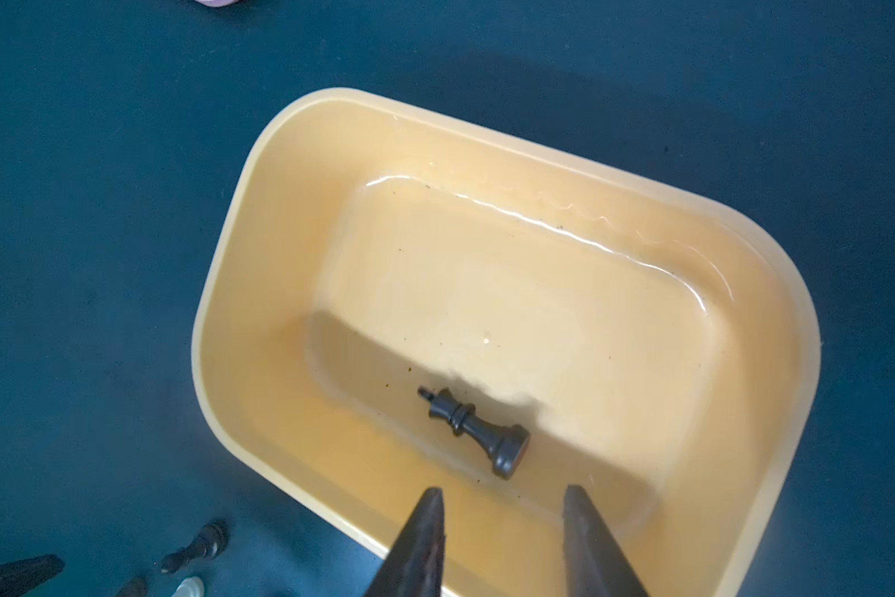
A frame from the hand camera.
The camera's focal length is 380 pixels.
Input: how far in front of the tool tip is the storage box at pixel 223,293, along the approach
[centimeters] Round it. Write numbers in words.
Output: ten centimetres
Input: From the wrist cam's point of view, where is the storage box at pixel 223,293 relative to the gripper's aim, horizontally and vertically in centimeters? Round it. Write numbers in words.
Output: thirteen centimetres left / one centimetre up
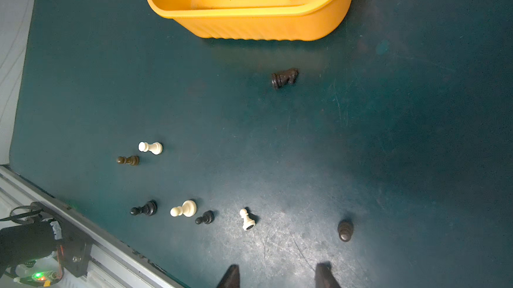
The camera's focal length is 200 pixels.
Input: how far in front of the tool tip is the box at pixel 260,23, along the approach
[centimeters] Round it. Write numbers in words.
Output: eighteen centimetres
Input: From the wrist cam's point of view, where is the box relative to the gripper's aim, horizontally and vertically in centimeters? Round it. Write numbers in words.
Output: one centimetre left / twelve centimetres up
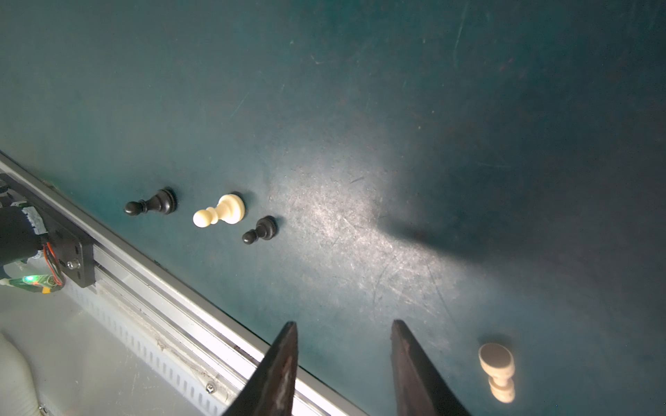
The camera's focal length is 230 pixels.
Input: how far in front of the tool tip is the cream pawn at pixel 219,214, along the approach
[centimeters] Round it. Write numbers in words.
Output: nine centimetres
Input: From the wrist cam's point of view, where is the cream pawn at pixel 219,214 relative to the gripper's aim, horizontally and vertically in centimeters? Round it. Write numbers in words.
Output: nine centimetres left / one centimetre up
